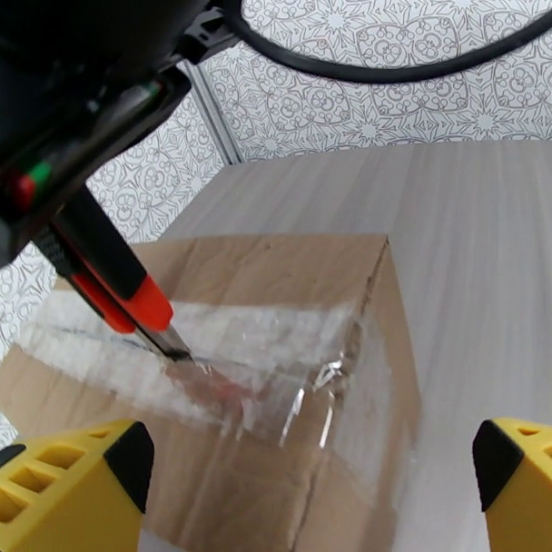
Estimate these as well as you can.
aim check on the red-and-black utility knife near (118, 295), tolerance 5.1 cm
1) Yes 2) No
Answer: 2
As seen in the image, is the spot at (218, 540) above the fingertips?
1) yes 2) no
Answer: 2
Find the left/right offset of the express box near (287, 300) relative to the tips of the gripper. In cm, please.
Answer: Left: 0.9 cm.
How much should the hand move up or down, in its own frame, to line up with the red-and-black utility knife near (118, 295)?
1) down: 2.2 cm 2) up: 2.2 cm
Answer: 2
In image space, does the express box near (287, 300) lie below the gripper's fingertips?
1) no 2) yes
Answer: 1
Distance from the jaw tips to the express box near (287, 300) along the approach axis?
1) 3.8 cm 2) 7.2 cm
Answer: 2
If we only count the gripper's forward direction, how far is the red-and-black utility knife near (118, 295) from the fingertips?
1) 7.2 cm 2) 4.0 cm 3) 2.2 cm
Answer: 2
